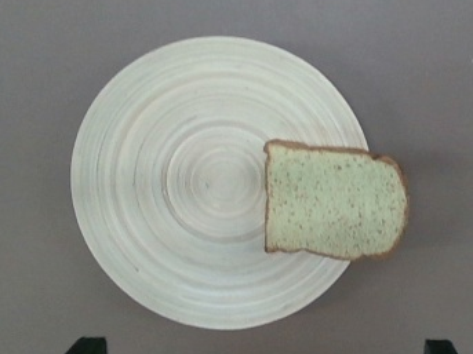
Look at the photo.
(1) To centre the bread at <335, 200> in the shot, which way should the camera pan, left or right?
[1] right [2] left
Solution: [1]
(2) In a 180-degree rotated copy of this photo, is the gripper to the right of the bread at <335, 200>?
[1] no [2] yes
Solution: [2]
